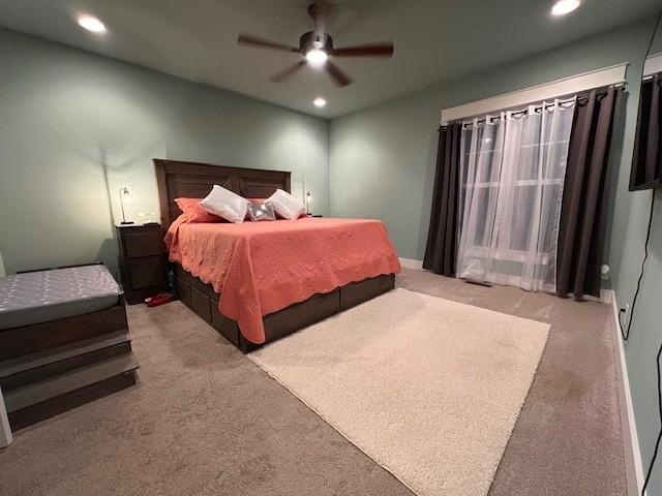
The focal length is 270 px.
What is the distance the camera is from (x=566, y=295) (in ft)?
9.48

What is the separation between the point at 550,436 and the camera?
120 centimetres

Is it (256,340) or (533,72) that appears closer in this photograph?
(256,340)

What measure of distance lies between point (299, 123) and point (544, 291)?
437 centimetres

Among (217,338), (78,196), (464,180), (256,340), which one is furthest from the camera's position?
(464,180)

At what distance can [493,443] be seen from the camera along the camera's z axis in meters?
1.17

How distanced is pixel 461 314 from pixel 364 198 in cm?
284

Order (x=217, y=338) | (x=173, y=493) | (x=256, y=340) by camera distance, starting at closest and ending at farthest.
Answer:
1. (x=173, y=493)
2. (x=256, y=340)
3. (x=217, y=338)

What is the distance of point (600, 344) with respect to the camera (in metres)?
1.94

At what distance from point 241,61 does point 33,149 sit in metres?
2.22

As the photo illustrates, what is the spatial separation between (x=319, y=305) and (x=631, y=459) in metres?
1.84

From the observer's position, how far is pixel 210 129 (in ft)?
12.1

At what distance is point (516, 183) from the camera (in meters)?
3.13

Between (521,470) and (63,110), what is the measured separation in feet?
14.5

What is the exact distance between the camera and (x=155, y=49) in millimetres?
2746

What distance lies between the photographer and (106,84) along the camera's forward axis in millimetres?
2889

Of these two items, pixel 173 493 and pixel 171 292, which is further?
pixel 171 292

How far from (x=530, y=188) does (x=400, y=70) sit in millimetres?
2071

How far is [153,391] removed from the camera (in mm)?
1521

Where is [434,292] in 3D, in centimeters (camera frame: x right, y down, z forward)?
(121, 52, 310)

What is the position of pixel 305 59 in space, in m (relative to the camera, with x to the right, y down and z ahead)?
(-0.23, -1.74, 2.45)

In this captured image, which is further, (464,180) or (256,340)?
(464,180)

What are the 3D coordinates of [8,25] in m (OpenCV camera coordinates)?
(-2.83, -1.96, 2.34)
